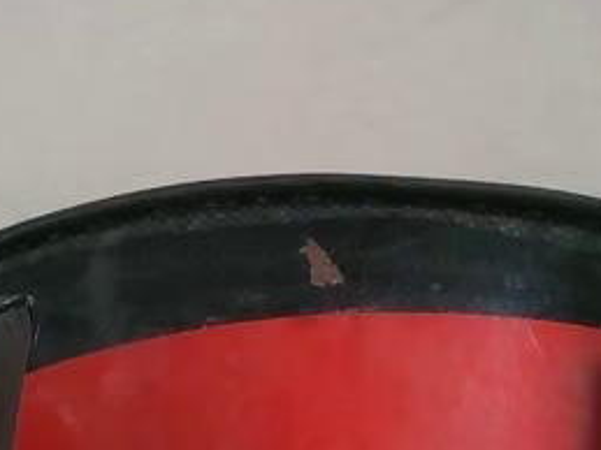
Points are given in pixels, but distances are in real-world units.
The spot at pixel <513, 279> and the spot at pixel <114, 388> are 5.2 centimeters apart.
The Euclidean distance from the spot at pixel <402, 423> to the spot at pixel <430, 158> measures 5.1 centimeters.
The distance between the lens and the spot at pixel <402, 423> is 10.7 centimeters.
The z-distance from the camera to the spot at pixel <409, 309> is 11.7 centimeters.
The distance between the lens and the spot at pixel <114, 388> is 11.4 centimeters.
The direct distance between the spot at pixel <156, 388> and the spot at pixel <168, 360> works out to 0.4 centimeters.
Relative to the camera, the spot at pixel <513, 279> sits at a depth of 11.7 centimeters.
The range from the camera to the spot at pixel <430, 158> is 14.4 centimeters.
